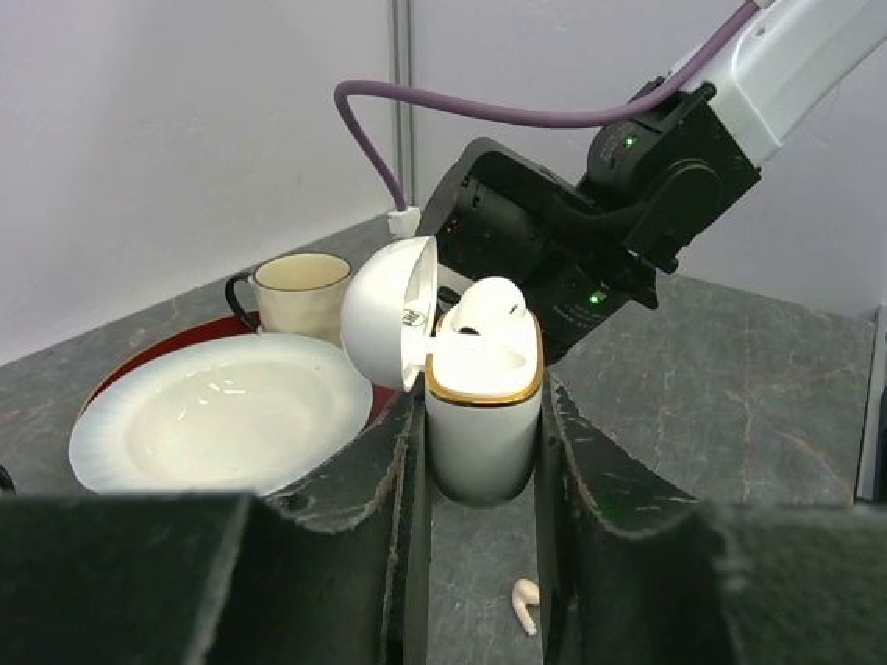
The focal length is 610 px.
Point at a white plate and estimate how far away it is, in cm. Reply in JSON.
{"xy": [239, 412], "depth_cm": 49.2}
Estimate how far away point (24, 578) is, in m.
0.03
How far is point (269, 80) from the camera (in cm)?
77.5
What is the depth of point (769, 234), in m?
0.77
